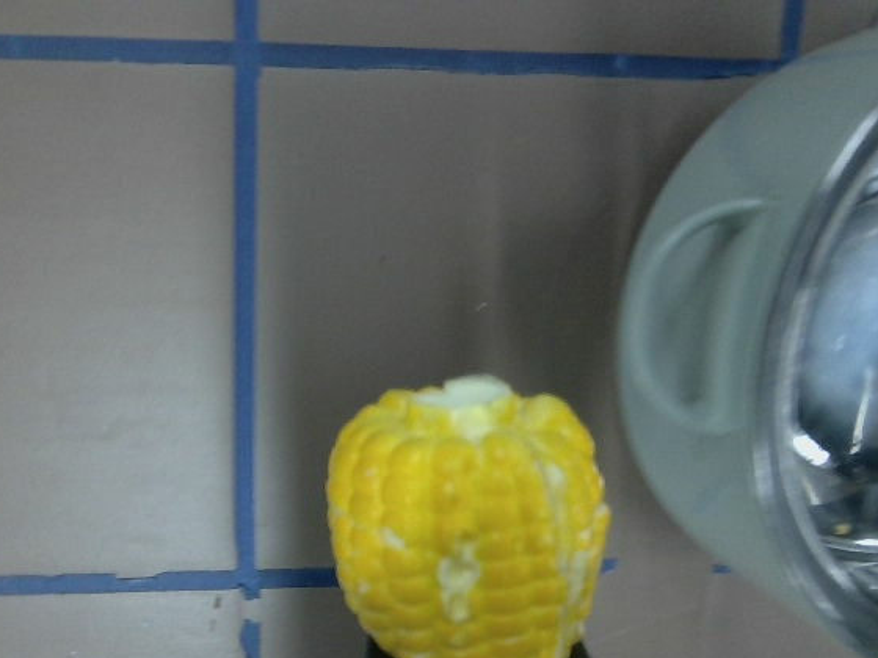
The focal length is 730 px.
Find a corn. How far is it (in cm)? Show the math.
Pixel: (469, 516)
Endpoints: (337, 564), (599, 564)
Size in pixels = 599 - 337 = 262 px
Physical size: about 5.0 cm
Distance = focal length * physical size / size in pixels = 730 * 5.0 / 262 = 13.9 cm
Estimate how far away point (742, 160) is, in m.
0.249
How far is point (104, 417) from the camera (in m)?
0.348
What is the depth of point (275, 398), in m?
0.352
